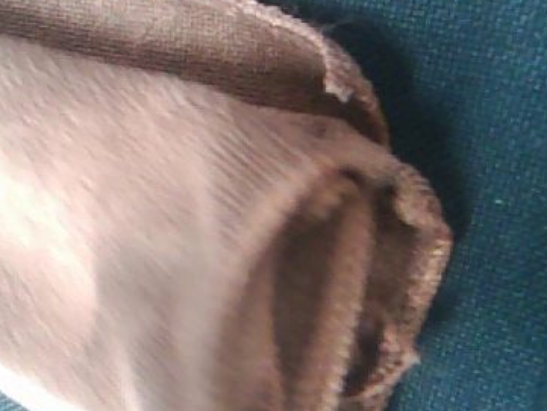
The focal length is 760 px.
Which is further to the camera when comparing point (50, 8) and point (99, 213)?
point (50, 8)

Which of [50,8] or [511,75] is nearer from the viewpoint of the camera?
[511,75]

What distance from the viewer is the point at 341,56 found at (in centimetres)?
13.7

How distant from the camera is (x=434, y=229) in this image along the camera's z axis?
0.429 feet

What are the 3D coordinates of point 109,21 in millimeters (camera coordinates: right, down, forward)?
(-34, -38, 157)

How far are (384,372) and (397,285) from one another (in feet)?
0.06

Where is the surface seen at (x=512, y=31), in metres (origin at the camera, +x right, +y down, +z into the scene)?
(0.041, -0.030, 0.132)

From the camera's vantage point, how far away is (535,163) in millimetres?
135

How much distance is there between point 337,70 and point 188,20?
3.4 cm

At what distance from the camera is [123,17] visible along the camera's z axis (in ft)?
0.51

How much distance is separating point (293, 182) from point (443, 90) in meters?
0.04

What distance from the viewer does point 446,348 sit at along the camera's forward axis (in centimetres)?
14.8

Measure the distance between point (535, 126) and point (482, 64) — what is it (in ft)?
0.05

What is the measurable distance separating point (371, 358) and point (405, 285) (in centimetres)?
1.5

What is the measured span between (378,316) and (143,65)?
0.07m

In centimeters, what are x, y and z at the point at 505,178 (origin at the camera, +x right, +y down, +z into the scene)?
(4.1, -0.5, 13.7)

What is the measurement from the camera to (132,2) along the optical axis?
0.507 feet

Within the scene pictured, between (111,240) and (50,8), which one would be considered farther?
(50,8)

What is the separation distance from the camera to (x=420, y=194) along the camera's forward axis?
0.422 feet

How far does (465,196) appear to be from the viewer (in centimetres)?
14.1

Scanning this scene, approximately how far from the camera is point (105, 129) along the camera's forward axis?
5.34 inches
